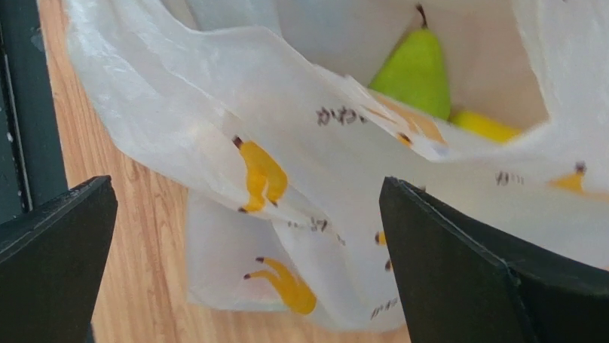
Prompt: Hey, which is nearer the camera, the spot at 420,271 or the spot at 298,206?
Response: The spot at 420,271

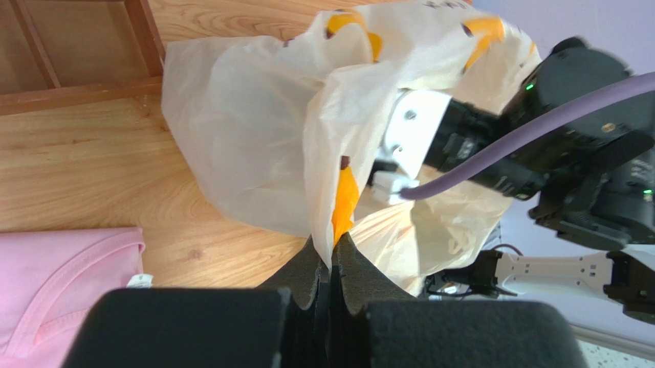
Prompt: Hey, which is nearer the camera, the spot at 375,273 or the spot at 157,108?
Response: The spot at 375,273

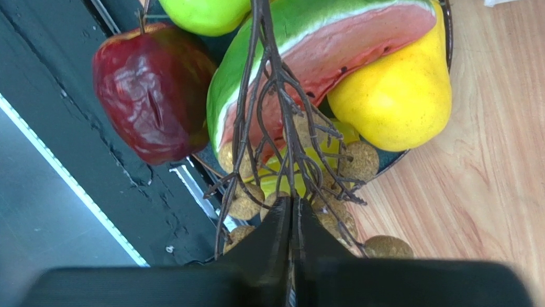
Prompt: Hey, which is nearer the camera, the spot at 361,120 or the spot at 4,220?
Response: The spot at 361,120

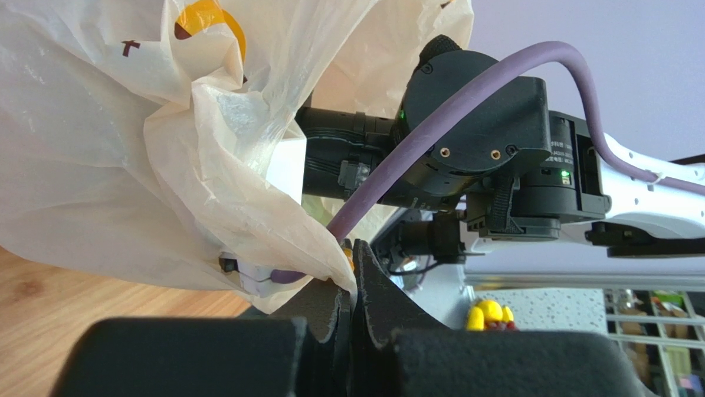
Prompt: Hey, which is nearer the camera, the spot at 510,229 or the spot at 642,347?
Response: The spot at 510,229

